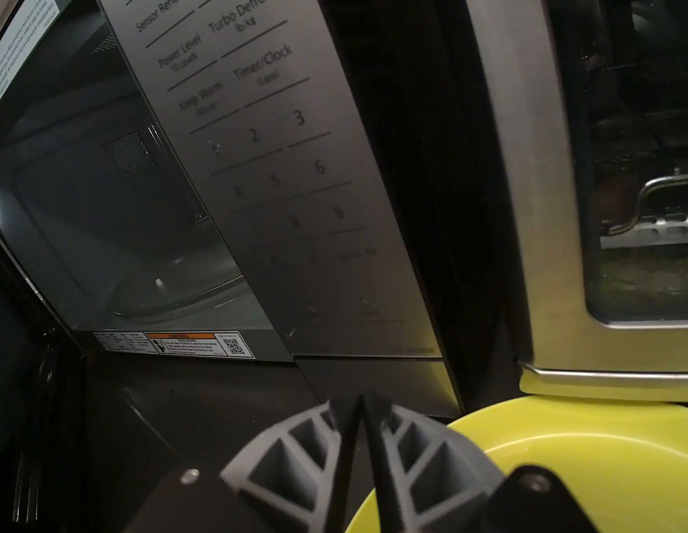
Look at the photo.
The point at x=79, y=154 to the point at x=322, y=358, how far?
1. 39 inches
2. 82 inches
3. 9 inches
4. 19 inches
4.
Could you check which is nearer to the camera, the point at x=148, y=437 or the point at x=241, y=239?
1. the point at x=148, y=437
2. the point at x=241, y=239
2.
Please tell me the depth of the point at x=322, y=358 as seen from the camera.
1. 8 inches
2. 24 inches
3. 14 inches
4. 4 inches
1.
